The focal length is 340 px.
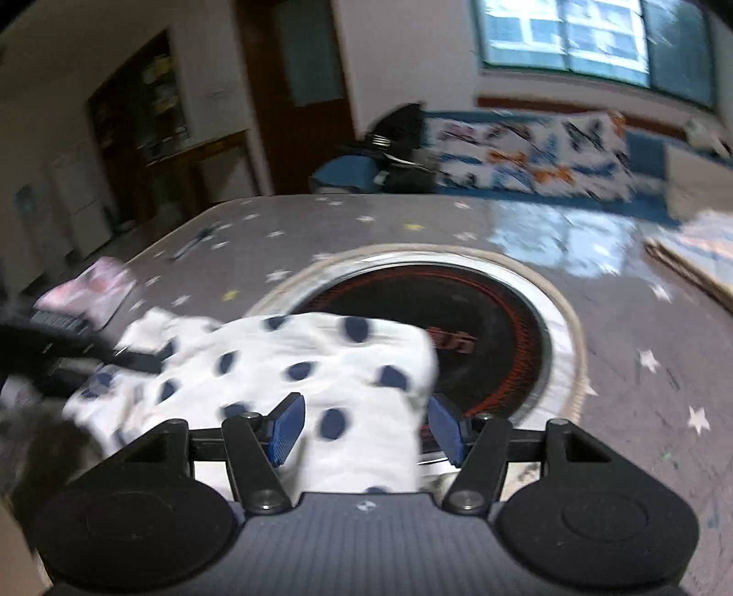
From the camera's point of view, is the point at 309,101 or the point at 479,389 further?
the point at 309,101

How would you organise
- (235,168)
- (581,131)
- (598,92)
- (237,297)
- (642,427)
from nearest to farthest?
1. (642,427)
2. (237,297)
3. (581,131)
4. (598,92)
5. (235,168)

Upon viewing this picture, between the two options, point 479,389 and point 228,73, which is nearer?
point 479,389

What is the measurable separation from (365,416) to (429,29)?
2.252 m

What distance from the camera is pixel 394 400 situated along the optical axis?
0.611 feet

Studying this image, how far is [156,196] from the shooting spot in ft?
12.143

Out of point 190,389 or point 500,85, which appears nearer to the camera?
point 190,389

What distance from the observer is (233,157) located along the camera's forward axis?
261.2 centimetres

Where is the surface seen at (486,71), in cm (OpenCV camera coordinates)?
(88.2, -179.2, 189.5)

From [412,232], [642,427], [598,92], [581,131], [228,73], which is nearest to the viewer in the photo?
[642,427]

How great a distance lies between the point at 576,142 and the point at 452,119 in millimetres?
705

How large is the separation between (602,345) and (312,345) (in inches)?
9.07

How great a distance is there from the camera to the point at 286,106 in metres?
2.390

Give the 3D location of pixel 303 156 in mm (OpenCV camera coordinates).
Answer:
(-513, -1315, 2549)

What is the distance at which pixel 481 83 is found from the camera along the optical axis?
1943mm

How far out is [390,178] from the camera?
1501 millimetres

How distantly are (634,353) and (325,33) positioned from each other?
9.145 ft

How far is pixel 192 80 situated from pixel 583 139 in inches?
121.32

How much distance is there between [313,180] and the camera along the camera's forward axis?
1.458 m

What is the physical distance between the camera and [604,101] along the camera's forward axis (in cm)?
158.2

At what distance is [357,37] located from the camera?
5.392 ft

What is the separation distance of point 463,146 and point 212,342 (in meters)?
1.785

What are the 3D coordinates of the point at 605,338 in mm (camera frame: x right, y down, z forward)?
(203, 18, 235)
